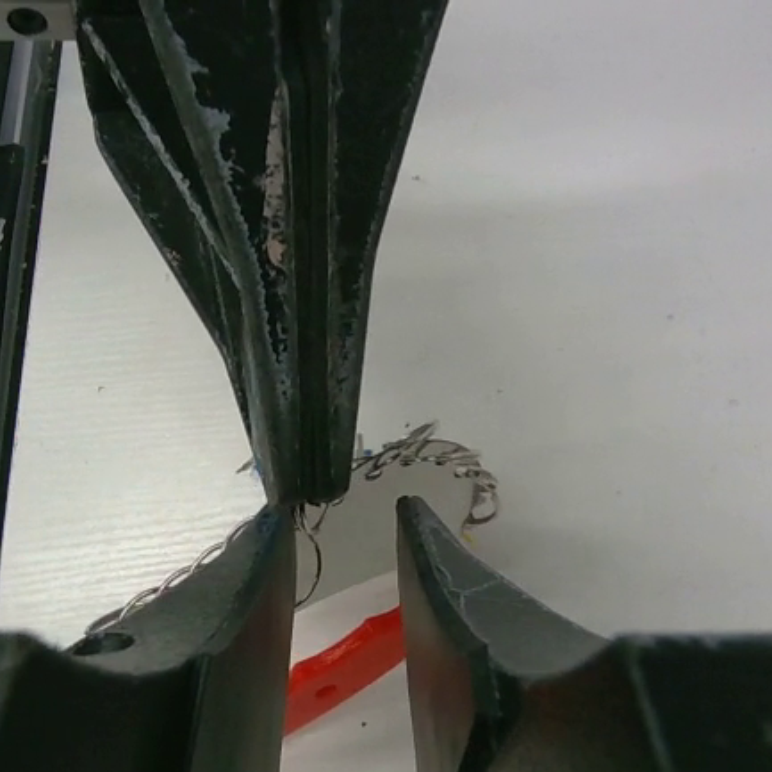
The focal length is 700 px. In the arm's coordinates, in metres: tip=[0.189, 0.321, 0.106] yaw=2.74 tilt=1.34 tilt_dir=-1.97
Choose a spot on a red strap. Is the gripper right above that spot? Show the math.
Red strap: pixel (314, 699)
Where the gripper would land: (347, 508)
Gap right in the image ~ -0.010 m
Gap up in the image ~ -0.032 m
Image right, in the arm's axes = (cos(yaw), sin(yaw)) = (cos(2.74), sin(2.74)) = (-0.920, 0.391)
Image up, in the arm's axes = (-sin(yaw), cos(yaw)) = (-0.391, -0.920)
Move = gap right * image right + gap up * image up = -0.010 * (-0.920, 0.391) + (-0.032) * (-0.391, -0.920) = (0.022, 0.026) m
Goal = tip + move = (0.189, 0.321) + (0.022, 0.026) = (0.211, 0.347) m
Length of the move = sqrt(0.022**2 + 0.026**2) = 0.034 m
Lined up (within 0.02 m)? 0.034 >= 0.02, so no
